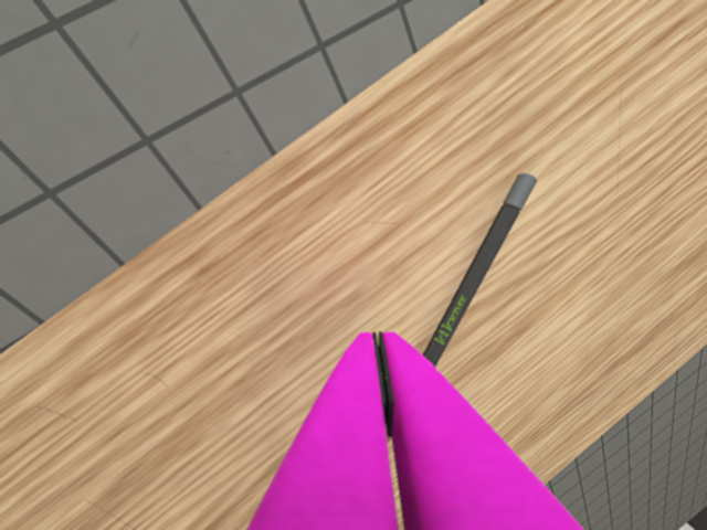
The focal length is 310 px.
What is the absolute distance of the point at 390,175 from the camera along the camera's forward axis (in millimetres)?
108

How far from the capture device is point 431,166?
112 mm

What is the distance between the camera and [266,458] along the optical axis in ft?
0.439

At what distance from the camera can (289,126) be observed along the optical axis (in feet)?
0.302

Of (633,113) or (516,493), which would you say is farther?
(633,113)

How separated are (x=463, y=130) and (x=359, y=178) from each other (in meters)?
0.043

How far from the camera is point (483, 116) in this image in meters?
0.112

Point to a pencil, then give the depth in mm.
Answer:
(479, 266), 128 mm

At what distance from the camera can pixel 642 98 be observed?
13.4 cm

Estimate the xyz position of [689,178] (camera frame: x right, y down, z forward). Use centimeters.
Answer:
(18.2, -4.7, 16.5)

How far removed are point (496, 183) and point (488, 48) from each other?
4.7 centimetres

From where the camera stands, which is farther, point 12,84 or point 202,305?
point 202,305

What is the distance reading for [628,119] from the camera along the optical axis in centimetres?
13.6

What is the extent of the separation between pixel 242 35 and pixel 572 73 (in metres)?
0.121

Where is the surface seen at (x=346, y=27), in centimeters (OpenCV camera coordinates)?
(-0.2, -6.9, 8.8)

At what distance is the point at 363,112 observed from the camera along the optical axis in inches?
3.83

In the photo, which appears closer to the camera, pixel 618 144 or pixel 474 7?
pixel 474 7

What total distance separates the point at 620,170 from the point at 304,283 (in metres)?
0.158
